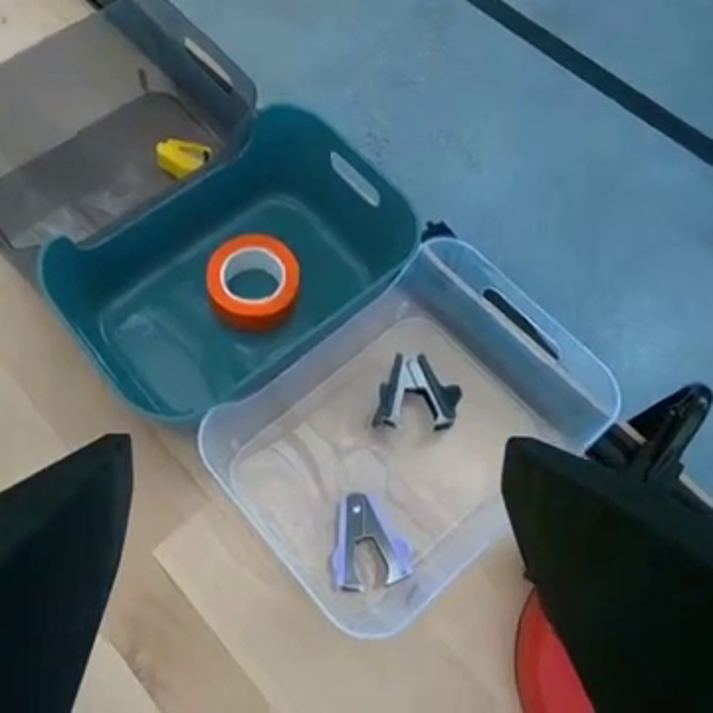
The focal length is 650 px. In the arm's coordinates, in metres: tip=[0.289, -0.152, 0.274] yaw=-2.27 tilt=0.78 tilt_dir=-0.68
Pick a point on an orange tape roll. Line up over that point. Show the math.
Orange tape roll: at (256, 278)
Spot straight below the gripper: (293, 588)
Gap right in the image ≈ -0.022 m
Gap up in the image ≈ 0.198 m
Image right, in the arm's axes = (cos(yaw), sin(yaw)) = (cos(-2.27), sin(-2.27)) = (-0.644, -0.765)
Image up, in the arm's axes = (-sin(yaw), cos(yaw)) = (0.765, -0.644)
Move = gap right × image right + gap up × image up = -0.022 × (-0.644, -0.765) + 0.198 × (0.765, -0.644) = (0.166, -0.111) m
Target = tip + move = (0.289, -0.152) + (0.166, -0.111) = (0.455, -0.263) m
Distance to move = √(0.166² + (-0.111)²) = 0.200 m
Lined up before the move (within 0.02 m)? 0.200 ≥ 0.02, so no
